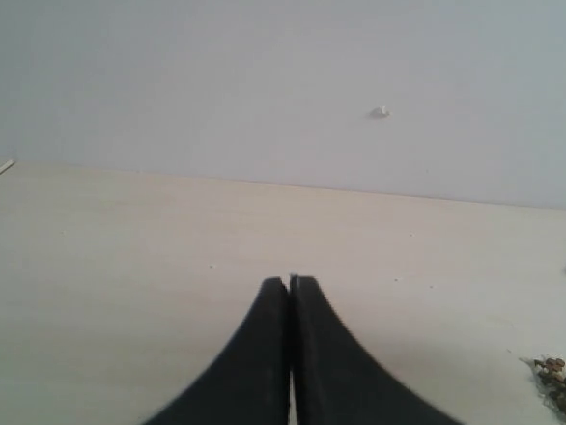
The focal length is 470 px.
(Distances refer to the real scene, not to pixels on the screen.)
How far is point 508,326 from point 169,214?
1.353 ft

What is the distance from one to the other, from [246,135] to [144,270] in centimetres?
27.2

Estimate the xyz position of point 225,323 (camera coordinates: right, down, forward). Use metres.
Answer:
(-0.053, 0.102, 0.448)

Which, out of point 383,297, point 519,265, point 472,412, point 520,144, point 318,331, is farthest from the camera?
point 520,144

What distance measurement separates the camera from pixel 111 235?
566mm

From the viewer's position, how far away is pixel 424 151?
0.702 metres

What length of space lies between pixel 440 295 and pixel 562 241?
25.2 centimetres

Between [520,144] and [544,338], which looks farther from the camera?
[520,144]

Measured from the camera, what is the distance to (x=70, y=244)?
1.777ft

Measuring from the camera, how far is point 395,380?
73mm

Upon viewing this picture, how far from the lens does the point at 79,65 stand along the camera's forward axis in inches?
25.47

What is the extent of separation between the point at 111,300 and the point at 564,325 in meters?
0.450

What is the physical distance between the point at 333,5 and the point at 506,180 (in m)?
0.371

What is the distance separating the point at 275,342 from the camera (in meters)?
0.087

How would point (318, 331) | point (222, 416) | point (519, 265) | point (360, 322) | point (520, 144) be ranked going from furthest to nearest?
point (520, 144) → point (519, 265) → point (360, 322) → point (318, 331) → point (222, 416)

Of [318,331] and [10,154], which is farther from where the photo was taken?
[10,154]

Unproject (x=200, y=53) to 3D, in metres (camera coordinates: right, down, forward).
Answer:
(-0.112, -0.215, 0.634)

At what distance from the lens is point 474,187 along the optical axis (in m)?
0.733

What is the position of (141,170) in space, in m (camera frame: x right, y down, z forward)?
(-0.218, -0.065, 0.730)

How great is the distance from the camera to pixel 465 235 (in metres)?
0.645

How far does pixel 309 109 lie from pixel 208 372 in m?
0.621

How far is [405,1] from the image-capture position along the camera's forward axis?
0.594 meters

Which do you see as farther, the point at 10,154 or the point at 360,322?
the point at 10,154
